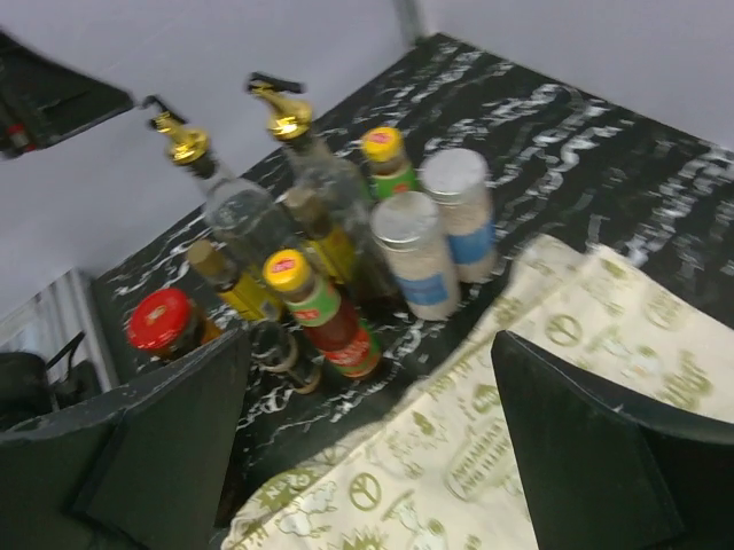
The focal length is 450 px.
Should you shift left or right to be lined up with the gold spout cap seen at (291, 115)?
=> left
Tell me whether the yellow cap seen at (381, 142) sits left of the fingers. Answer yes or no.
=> no
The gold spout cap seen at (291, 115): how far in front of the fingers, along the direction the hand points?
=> 8in
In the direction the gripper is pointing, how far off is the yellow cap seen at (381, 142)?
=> 10in
